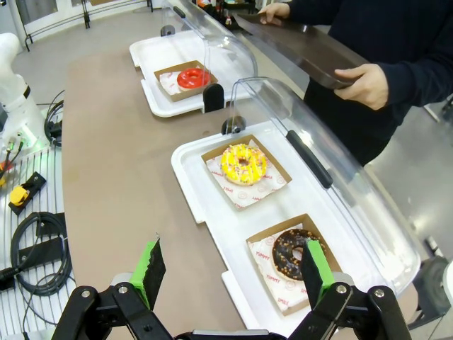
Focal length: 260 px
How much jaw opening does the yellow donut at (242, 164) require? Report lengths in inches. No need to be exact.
4 inches
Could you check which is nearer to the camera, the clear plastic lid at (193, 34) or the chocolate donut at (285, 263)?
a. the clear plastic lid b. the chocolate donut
b. the chocolate donut
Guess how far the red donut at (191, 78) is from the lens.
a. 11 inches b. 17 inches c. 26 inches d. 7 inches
c. 26 inches
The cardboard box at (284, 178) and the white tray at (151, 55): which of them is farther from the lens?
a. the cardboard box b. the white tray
b. the white tray
